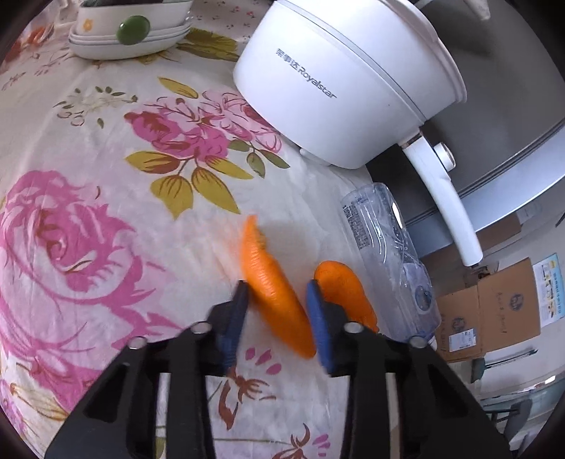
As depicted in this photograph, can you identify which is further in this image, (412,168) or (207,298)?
(412,168)

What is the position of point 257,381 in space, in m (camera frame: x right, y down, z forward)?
(-0.012, 0.086, 0.105)

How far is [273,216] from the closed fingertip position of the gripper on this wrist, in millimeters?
57

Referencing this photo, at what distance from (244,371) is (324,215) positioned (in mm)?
142

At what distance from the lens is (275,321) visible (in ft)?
0.376

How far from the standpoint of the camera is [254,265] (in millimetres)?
121

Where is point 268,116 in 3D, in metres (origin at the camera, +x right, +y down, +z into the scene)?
(-0.008, -0.108, 0.181)

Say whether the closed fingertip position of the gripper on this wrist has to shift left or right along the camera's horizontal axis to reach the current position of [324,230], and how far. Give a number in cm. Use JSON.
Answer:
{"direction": "right", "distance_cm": 4.0}

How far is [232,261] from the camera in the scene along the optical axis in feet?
0.425

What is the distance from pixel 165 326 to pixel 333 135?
194 mm

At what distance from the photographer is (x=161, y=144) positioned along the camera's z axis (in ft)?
0.434

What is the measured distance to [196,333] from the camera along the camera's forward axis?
7.3cm

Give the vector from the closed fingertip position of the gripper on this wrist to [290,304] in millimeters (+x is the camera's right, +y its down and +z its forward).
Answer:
(7, 4, -16)

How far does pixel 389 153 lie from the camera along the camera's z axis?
40.1 centimetres

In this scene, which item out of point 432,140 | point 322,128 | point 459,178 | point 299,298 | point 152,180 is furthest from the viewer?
point 432,140

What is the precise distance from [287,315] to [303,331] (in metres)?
0.014

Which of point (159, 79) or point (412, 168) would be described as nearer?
point (159, 79)

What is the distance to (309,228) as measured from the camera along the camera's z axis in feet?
0.577

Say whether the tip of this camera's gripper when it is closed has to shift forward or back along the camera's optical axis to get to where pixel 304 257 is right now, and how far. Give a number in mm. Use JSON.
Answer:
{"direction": "forward", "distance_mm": 30}

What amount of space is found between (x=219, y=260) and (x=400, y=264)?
0.151 metres

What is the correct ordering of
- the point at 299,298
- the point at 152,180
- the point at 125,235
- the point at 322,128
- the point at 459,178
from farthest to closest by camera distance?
the point at 459,178, the point at 322,128, the point at 299,298, the point at 152,180, the point at 125,235

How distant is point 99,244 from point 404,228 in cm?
24.0

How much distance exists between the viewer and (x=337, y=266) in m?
0.144

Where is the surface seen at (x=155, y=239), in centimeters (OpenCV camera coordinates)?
(-6.9, 0.3, 10.9)

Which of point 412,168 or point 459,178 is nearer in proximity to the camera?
point 459,178

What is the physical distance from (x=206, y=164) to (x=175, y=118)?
0.055 metres

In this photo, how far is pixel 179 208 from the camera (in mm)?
124
